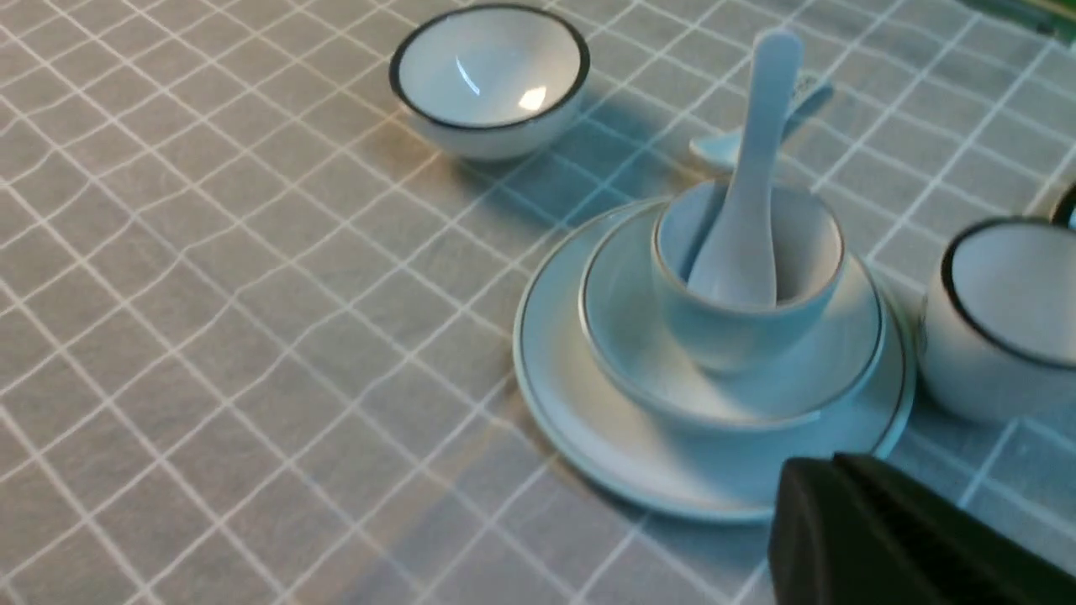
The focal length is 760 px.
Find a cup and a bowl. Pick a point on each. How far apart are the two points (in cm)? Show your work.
Cup: pixel (999, 303), depth ≈ 31.2 cm
Bowl: pixel (491, 64), depth ≈ 46.9 cm
Offset in the image plane ≈ 26.6 cm
Depth offset = 46.9 - 31.2 = 15.7 cm
Straight-line distance = sqrt(offset in the image plane^2 + depth offset^2) = sqrt(26.6^2 + 15.7^2) = 30.9 cm
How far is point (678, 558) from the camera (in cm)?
32.1
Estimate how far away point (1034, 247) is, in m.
0.312
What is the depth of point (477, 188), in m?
0.449
